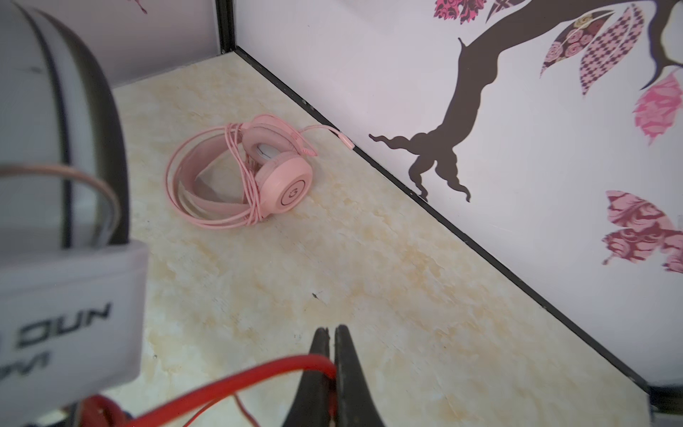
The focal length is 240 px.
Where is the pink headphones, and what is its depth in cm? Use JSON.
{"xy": [276, 172], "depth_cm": 35.0}
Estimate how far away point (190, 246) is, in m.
0.359
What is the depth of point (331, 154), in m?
0.528
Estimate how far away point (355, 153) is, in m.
0.549
